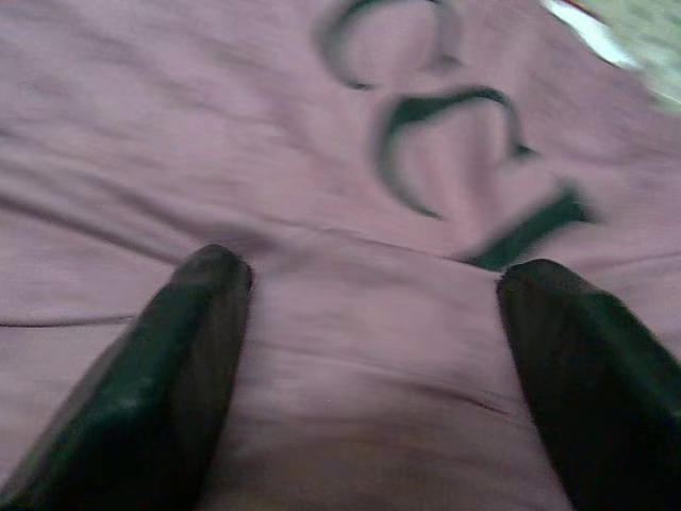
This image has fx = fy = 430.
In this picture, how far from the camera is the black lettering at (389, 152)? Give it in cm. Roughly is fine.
It's about 11 cm away.

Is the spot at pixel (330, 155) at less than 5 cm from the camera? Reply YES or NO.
NO.

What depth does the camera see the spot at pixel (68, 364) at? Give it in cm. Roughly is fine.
That's 8 cm.

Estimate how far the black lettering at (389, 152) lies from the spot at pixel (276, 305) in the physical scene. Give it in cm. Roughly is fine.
It's about 5 cm.

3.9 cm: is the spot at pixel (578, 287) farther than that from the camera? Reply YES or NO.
YES.

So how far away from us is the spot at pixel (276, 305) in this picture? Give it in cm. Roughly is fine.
About 10 cm.

